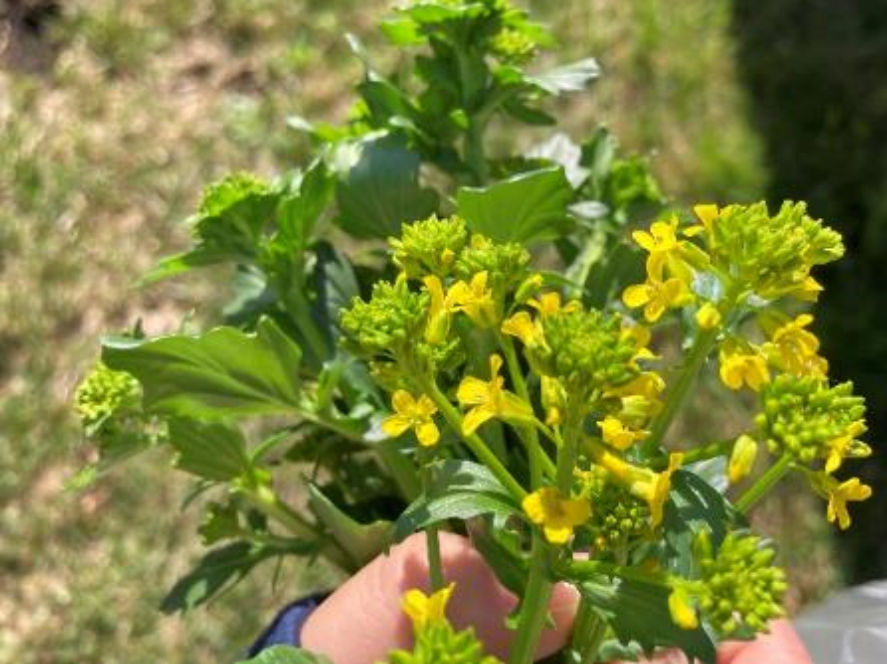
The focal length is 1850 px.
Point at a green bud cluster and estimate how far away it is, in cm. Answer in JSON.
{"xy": [470, 18], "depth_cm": 39.3}
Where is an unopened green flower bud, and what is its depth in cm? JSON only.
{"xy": [770, 247], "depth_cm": 32.3}
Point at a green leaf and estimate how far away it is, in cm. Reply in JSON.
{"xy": [213, 370], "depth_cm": 37.3}
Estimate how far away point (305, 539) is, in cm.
42.1
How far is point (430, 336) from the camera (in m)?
0.326
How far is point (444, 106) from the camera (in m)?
0.406
